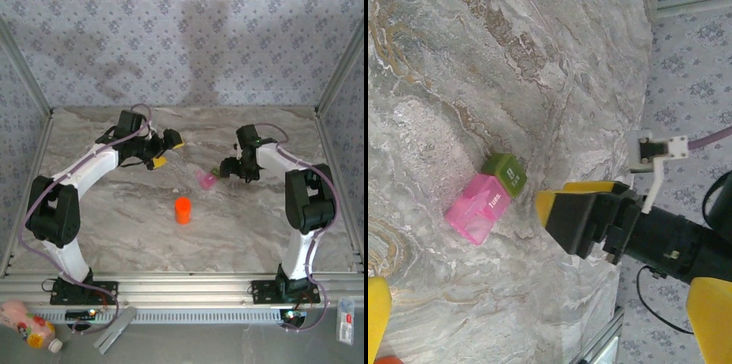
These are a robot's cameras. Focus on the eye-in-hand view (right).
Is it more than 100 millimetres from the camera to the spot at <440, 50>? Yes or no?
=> Yes.
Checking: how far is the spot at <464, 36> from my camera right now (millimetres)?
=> Around 246 millimetres.
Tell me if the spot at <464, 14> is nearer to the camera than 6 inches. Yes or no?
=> No.
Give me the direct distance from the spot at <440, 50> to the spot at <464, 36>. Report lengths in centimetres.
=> Around 3 centimetres.
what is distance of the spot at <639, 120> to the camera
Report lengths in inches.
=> Around 25 inches.
